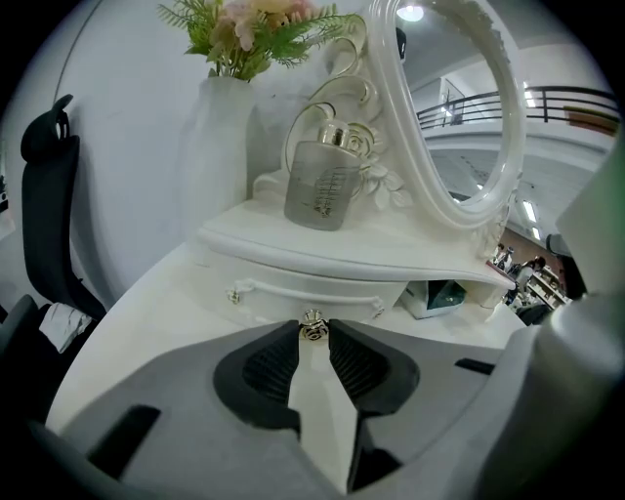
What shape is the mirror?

The mirror is oval.

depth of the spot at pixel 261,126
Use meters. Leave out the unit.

0.179

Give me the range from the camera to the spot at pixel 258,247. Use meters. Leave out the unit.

0.093

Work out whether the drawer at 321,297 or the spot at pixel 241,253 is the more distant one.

drawer at 321,297

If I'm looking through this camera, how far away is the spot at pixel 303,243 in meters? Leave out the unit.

0.110

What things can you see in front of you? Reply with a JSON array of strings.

["white dresser", "mirror", "drawer", "gold knob", "frosted bottle", "white vase", "flowers", "black chair", "white cloth"]

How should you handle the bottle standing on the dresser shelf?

Grip it gently around its body and keep it upright, since it looks like glass and could break.

